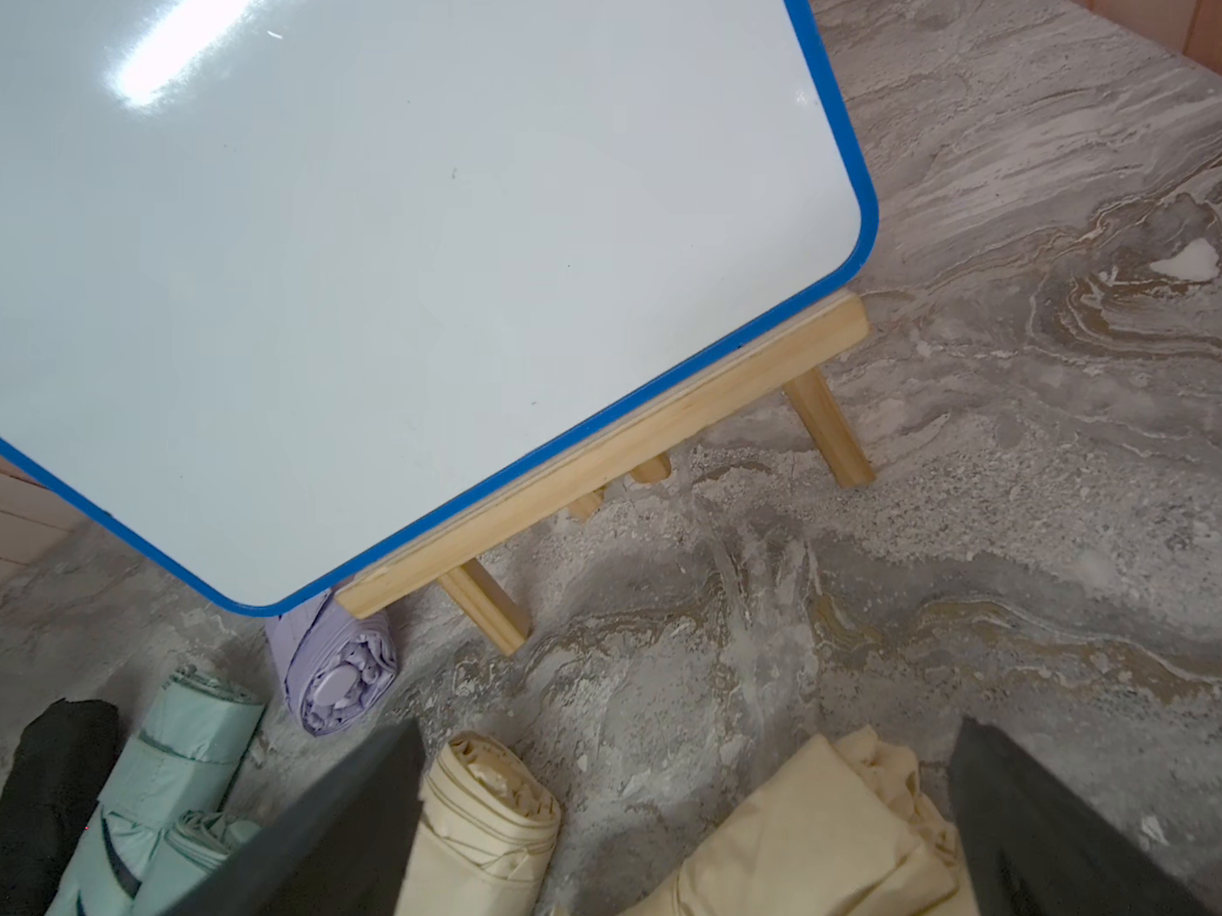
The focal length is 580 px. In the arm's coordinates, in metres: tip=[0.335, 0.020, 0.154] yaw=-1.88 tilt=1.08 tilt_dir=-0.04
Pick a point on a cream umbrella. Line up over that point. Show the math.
Cream umbrella: pixel (830, 847)
Going straight down, the gripper lands at: (833, 780)
Error right in the picture ≈ -0.003 m
Error up in the picture ≈ -0.015 m
Picture right, in the arm's axes = (cos(yaw), sin(yaw)) = (cos(-1.88), sin(-1.88)) = (-0.304, -0.953)
Picture up, in the arm's axes = (-sin(yaw), cos(yaw)) = (0.953, -0.304)
Move = error right × picture right + error up × picture up = -0.003 × (-0.304, -0.953) + (-0.015) × (0.953, -0.304) = (-0.013, 0.007) m
Goal = tip + move = (0.335, 0.020) + (-0.013, 0.007) = (0.322, 0.027) m
Distance to move = √((-0.013)² + 0.007²) = 0.015 m
Lined up before moving (within 0.02 m)? 0.015 < 0.02, so yes
